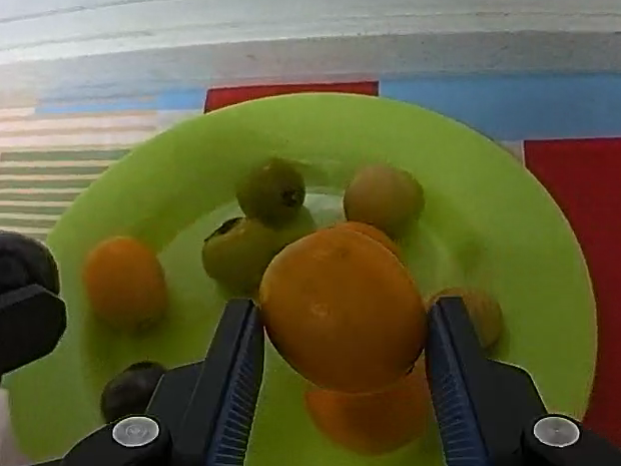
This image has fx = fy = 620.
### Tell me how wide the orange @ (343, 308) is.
3.1 cm.

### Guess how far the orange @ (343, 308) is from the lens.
11.4 cm.

